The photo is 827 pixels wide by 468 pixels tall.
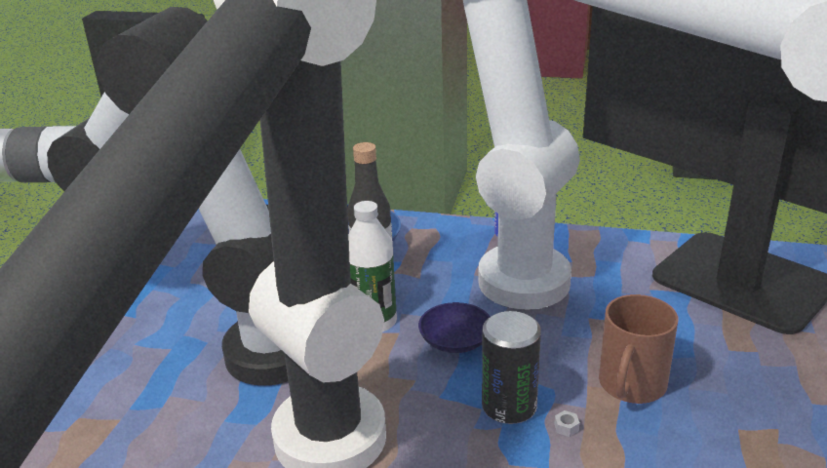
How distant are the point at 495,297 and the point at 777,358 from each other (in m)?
0.374

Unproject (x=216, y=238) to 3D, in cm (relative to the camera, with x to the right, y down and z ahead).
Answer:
(-23.4, 0.5, 97.9)

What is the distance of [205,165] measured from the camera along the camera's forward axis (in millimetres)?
565

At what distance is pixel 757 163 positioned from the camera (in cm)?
108.4

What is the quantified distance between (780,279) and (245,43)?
35.32 inches

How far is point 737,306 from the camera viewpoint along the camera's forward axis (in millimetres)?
1139

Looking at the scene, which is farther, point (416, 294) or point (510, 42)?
point (416, 294)

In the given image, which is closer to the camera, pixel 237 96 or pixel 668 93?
pixel 237 96

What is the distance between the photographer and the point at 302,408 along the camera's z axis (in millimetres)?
897

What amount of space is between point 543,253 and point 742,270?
0.283m

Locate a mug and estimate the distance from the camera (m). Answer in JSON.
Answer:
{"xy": [637, 352], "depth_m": 0.959}

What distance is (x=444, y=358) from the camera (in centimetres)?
108.3

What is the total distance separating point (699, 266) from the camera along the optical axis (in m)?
1.226

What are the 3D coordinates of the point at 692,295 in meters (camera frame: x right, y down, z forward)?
(0.396, 0.088, 1.173)

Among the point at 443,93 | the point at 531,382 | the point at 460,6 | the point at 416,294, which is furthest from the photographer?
the point at 460,6

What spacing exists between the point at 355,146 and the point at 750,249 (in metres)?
0.561

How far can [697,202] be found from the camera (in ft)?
9.224

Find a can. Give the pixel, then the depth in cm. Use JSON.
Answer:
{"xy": [510, 367], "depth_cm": 92.6}

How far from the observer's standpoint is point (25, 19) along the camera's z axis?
503.3 centimetres
